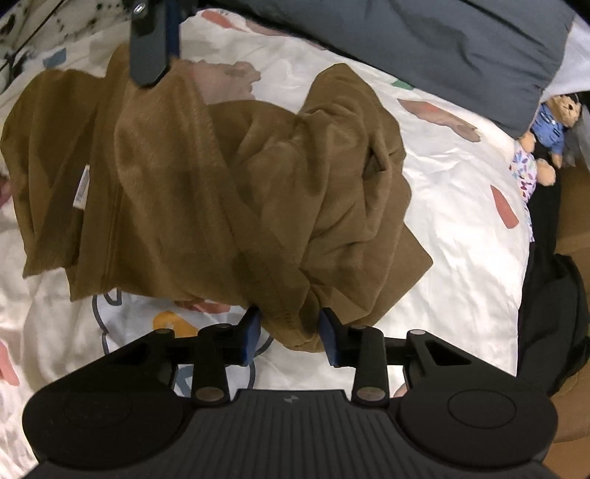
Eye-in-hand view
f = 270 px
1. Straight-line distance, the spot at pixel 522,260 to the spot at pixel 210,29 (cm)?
67.5 centimeters
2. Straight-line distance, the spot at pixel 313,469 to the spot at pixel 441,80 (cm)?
57.7 centimeters
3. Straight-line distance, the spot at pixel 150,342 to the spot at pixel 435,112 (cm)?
53.7 centimeters
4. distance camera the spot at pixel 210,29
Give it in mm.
357 millimeters
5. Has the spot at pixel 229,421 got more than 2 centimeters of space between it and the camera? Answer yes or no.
Yes
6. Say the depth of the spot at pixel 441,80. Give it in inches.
15.5 inches
